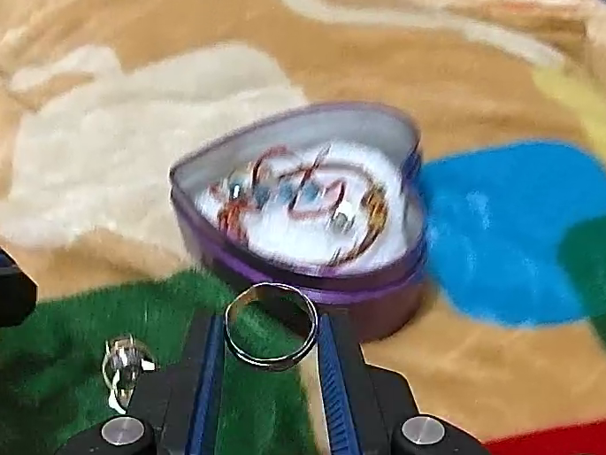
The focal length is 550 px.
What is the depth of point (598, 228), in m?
0.194
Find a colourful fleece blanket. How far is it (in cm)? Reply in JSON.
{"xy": [601, 312], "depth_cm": 16.5}
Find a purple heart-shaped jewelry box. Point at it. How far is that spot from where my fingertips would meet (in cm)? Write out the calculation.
Where the fingertips would meet: at (265, 343), depth ≈ 12.9 cm
Purple heart-shaped jewelry box: at (379, 300), depth ≈ 16.7 cm
Ahead = object depth − fingertip depth = 16.7 − 12.9 = 3.8 cm
Right of the fingertips ≈ 3.6 cm
Down from the fingertips ≈ -0.3 cm
Total distance = √(ahead² + right² + down²) = √(3.8² + 3.6² + (-0.3)²) = 5.2 cm
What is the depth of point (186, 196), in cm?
20.1
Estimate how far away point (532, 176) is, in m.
0.222
